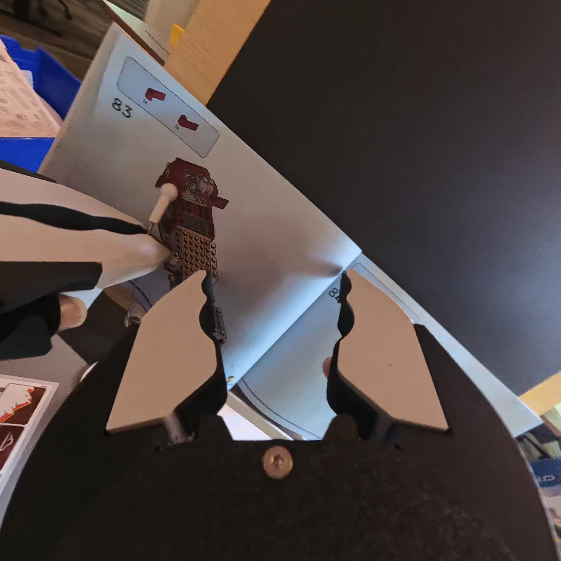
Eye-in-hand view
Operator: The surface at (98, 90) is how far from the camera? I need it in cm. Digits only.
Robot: 13.4
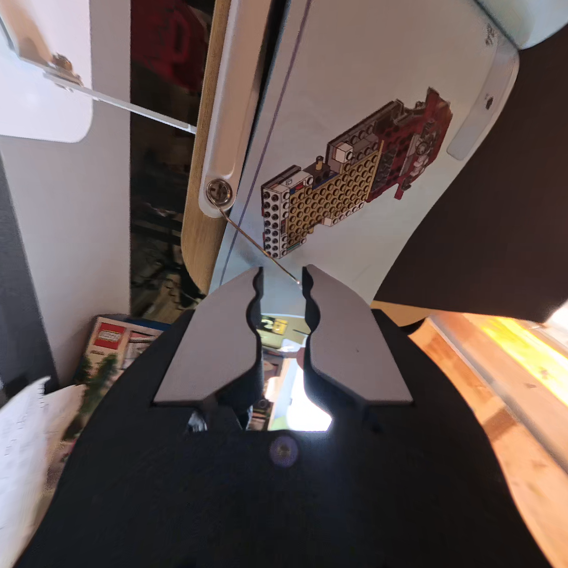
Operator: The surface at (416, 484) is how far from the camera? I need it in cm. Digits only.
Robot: 4.5
